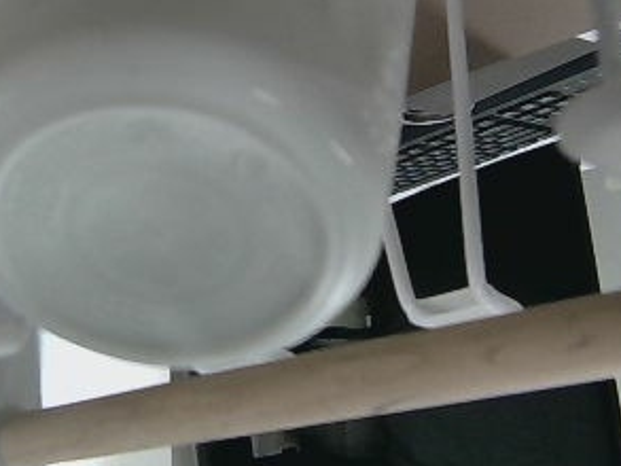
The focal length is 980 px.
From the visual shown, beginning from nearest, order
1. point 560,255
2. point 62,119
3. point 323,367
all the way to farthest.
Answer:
point 62,119 → point 323,367 → point 560,255

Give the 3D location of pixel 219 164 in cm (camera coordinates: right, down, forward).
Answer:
(-1.0, -0.8, 11.1)

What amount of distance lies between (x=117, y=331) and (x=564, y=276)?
0.444 metres

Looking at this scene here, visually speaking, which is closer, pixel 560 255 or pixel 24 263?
pixel 24 263

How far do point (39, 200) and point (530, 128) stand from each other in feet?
2.780

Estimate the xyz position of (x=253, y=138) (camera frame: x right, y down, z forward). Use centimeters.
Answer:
(-0.6, -1.0, 10.8)

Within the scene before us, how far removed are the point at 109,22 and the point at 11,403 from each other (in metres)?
0.154

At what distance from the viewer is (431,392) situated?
17.6 centimetres

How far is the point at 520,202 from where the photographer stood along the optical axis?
0.573m

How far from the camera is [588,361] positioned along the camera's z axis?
0.161 metres

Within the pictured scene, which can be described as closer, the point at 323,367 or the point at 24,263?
the point at 24,263

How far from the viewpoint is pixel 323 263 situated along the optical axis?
123 mm

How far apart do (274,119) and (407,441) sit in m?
0.541

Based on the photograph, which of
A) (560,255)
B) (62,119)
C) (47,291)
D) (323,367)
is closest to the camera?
(62,119)

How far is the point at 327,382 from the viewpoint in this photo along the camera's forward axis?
185 mm

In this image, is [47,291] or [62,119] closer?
[62,119]

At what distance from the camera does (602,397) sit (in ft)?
1.704

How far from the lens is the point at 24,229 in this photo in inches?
4.78

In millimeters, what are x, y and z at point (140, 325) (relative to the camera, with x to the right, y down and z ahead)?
(-23, 12, 133)

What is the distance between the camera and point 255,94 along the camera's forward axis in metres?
0.106

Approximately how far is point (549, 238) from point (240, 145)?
469 mm

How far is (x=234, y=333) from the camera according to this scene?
5.21 inches

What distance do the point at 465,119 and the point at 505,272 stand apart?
0.369m
